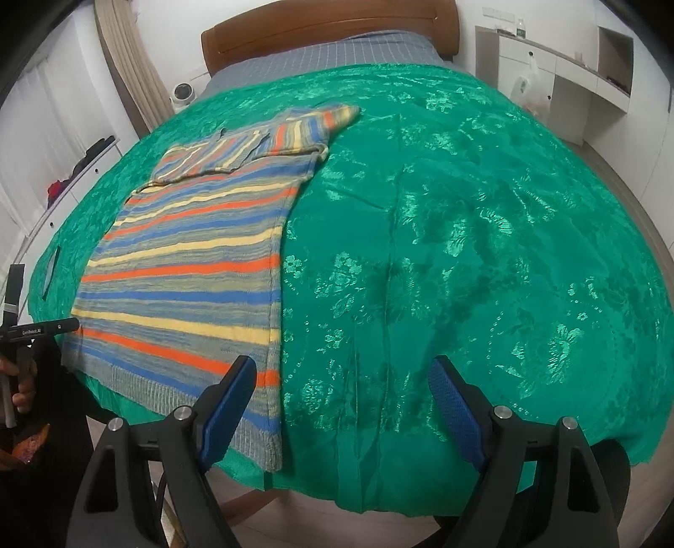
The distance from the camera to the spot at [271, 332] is 6.6 inches.
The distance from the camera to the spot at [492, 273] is 6.7 inches.
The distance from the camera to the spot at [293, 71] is 37.7 inches.
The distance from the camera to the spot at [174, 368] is 6.7 inches.
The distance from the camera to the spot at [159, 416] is 6.4 inches.
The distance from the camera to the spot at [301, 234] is 8.4 inches.
